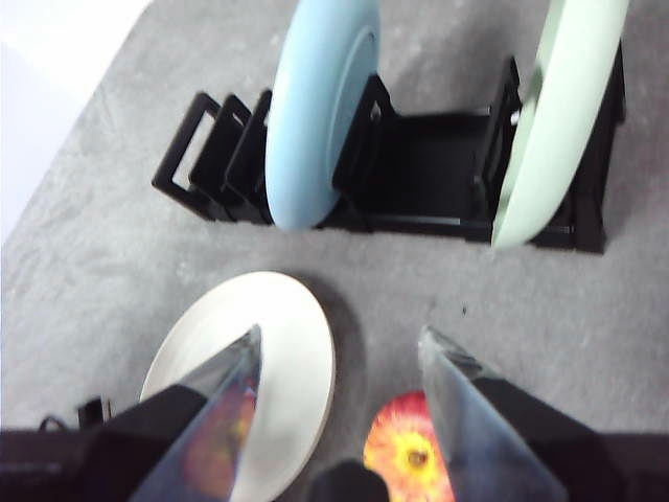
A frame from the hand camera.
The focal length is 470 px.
1. If I'm the end effector, what's the offset to the blue plate near column 318, row 115 from my fingertips?
1.4 centimeters to the left, 4.5 centimeters up and 17.9 centimeters forward, relative to the hand.
2. Check the distance from my fingertips to the rack near column 418, row 157.
About 31.3 centimeters straight-line.
